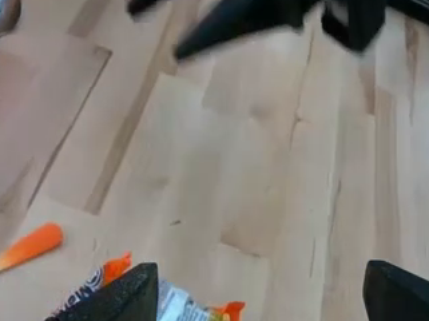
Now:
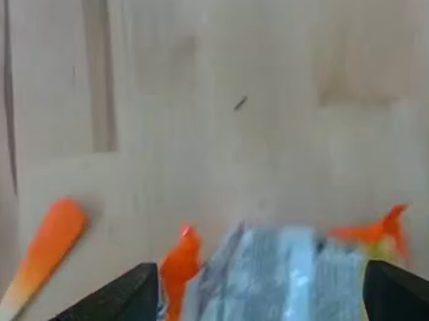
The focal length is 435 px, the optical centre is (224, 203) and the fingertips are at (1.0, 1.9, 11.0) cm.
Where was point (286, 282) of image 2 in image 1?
[165, 309]
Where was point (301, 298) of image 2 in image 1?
out of view
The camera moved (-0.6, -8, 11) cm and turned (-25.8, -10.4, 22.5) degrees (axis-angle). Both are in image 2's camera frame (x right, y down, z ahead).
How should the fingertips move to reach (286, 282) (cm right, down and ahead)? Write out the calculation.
In image 1: (165, 309)
Lens distortion: small
Corrected for the turn = (165, 309) rotated by (25.8, 10.4, -22.5) degrees = (250, 113)
Disparity in y = 113 - 282 = -169 px
Pixels from centre = 113 - 203 = -90 px
Depth = (focal length × move down - pixels from centre × move ahead) / disparity = (435 × (-8) - (-90) × 11) / (-169) = (-3480 - (-990)) / (-169) = -2490 / (-169) = 14.7 cm
Right of the camera = (x - centre x) × depth / focal length = (286 - 224) × 14.7 / 435 = 2.1 cm
Down from the camera = (y - centre y) × depth / focal length = (282 - 203) × 14.7 / 435 = 2.7 cm
From the fingertips = (right, down, depth) - fingertips = (2.1, 2.7, 14.7) - (1.0, 1.9, 11.0) = (1.1, 0.8, 3.7) cm
Is that point where the fingertips would close? no
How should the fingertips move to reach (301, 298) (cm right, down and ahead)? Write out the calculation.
In image 1: out of view, so can't triangulate
Depth by eye ≈ 14.8 cm
Right of the camera = (x - centre x) × depth / focal length = (301 - 224) × 14.8 / 435 = 2.6 cm
Down from the camera = (y - centre y) × depth / focal length = (298 - 203) × 14.8 / 435 = 3.2 cm
From the fingertips = (right, down, depth) - fingertips = (2.6, 3.2, 14.8) - (1.0, 1.9, 11.0) = (1.6, 1.3, 3.8) cm
Is that point where the fingertips would close? no
